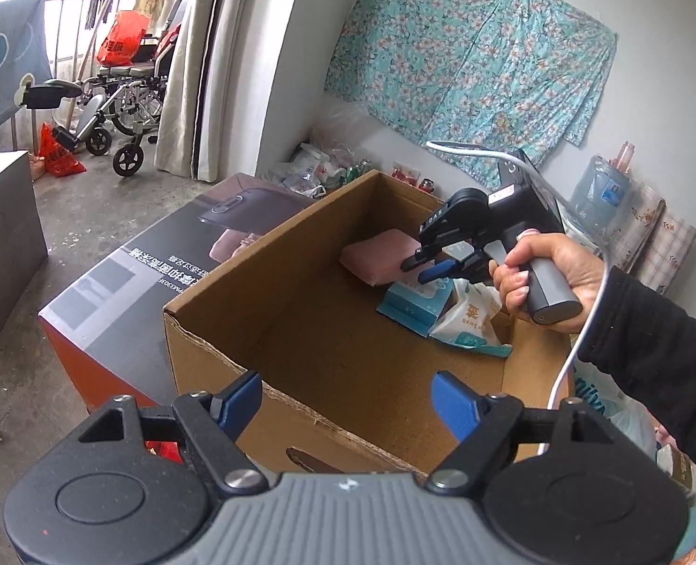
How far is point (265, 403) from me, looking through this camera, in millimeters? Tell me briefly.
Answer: It's about 195 millimetres away.
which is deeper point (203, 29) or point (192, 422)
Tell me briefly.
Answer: That would be point (203, 29).
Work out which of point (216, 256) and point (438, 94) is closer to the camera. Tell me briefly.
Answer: Point (216, 256) is the nearer one.
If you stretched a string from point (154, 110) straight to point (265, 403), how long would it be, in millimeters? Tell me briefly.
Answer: Around 1865 millimetres.
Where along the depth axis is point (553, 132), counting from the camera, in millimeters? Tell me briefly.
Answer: Point (553, 132) sits about 1493 millimetres away.
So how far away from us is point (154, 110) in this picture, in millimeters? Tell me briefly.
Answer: Somewhere near 1468 millimetres.
